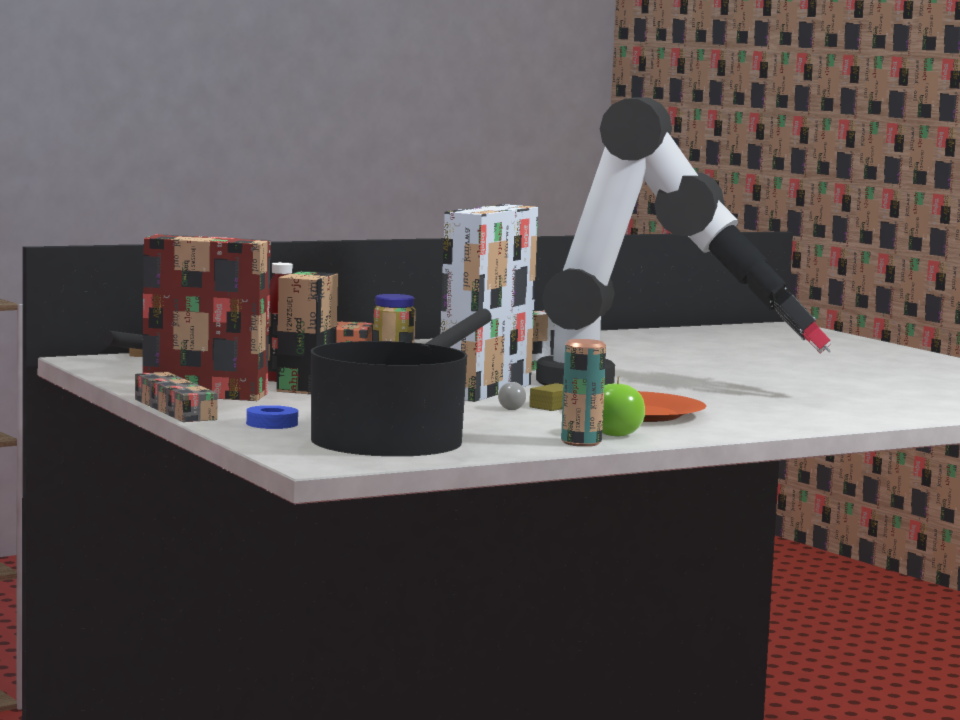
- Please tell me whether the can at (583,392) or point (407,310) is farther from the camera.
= point (407,310)
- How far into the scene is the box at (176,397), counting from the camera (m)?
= 2.73
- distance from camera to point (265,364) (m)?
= 2.92
